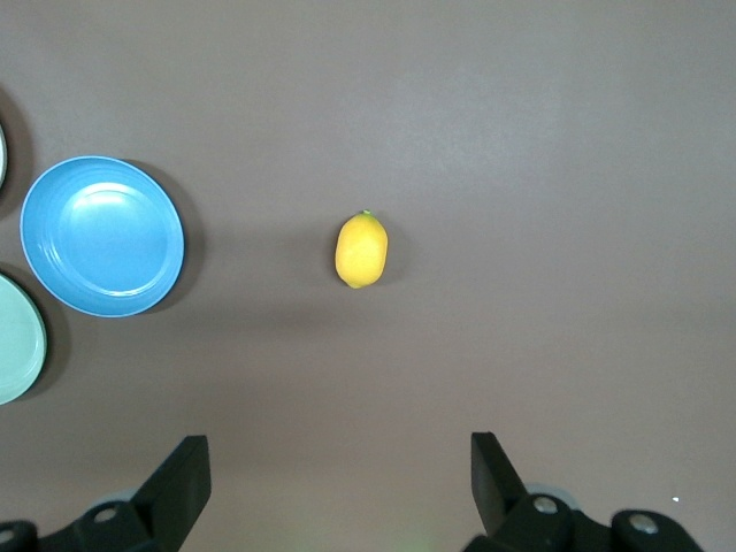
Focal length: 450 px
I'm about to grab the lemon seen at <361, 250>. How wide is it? approximately 6 centimetres
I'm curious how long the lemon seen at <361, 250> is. approximately 9 centimetres
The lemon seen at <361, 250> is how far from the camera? approximately 50 centimetres
